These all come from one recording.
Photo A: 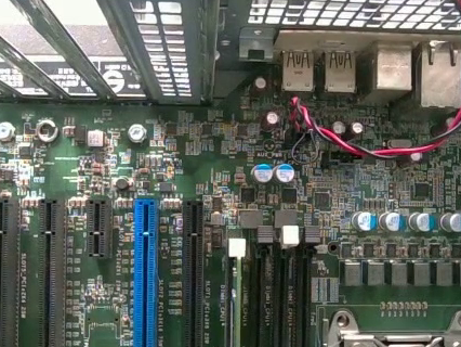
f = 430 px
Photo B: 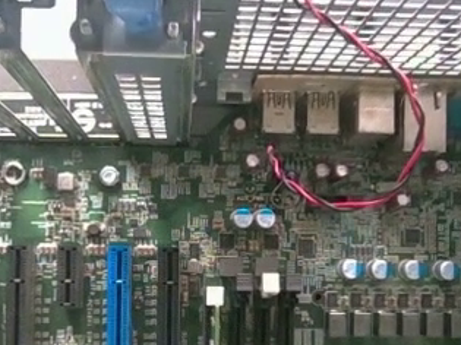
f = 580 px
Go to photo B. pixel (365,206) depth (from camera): 248 mm
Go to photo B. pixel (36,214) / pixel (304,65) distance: 123 mm
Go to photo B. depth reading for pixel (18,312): 223 mm
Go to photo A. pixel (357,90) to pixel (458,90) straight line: 39 mm
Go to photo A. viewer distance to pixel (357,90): 190 mm
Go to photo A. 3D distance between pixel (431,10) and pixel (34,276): 187 mm
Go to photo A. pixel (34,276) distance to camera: 182 mm
